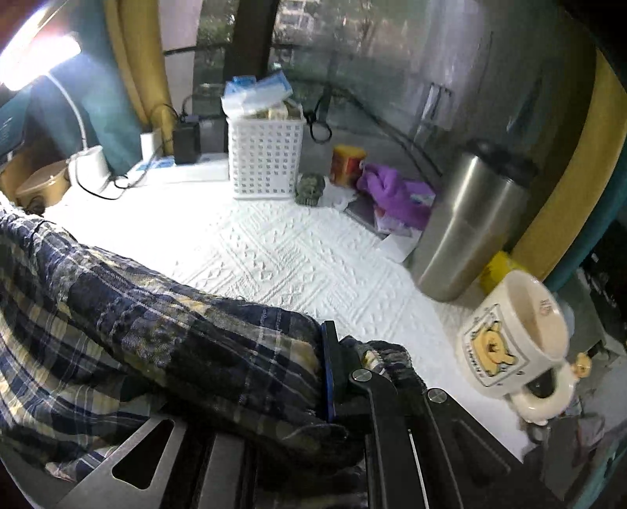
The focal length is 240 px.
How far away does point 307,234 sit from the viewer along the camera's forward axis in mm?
276

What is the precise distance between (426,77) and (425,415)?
1.562ft

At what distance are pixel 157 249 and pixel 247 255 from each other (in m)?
0.106

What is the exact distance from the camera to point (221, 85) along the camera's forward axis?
0.307 metres

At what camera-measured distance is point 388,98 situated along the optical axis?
1.070 ft

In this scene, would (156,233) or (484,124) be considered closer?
(156,233)

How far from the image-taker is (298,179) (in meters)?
0.315

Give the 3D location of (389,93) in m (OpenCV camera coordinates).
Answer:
(0.135, -0.300, 0.319)

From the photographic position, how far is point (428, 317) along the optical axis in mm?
214

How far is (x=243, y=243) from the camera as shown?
0.253 metres

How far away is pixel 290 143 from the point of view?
0.267 metres

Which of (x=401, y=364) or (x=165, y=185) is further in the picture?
(x=165, y=185)

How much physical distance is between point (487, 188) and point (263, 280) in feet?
0.689

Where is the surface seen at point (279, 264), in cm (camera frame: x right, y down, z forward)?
(-3.1, -0.2, 23.7)

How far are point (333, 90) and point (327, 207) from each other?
0.166 meters

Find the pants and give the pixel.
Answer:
(157,333)

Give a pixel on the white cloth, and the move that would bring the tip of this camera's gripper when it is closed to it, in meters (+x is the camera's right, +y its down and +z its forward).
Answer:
[274, 251], offset (-0.039, -0.053, 0.120)

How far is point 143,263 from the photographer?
0.688 feet

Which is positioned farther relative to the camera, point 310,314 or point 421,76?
point 421,76
